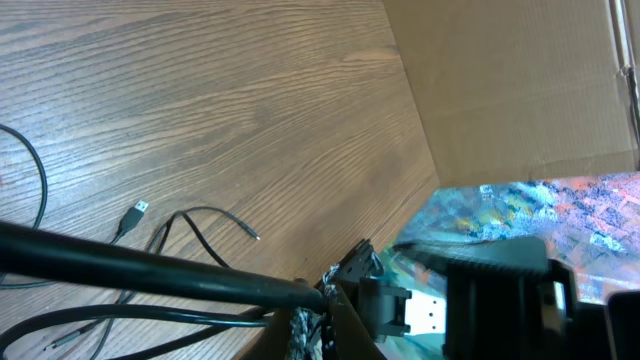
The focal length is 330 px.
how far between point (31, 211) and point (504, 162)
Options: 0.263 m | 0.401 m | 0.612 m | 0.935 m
0.935 m

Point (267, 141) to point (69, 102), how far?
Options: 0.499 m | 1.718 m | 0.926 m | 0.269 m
0.269 m

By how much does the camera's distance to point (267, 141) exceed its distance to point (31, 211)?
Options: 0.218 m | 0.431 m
0.218 m

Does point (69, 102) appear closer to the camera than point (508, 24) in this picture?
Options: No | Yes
Yes

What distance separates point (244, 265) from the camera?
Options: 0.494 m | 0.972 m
0.494 m

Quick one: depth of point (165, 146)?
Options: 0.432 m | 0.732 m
0.432 m

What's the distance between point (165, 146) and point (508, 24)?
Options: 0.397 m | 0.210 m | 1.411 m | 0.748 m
0.748 m

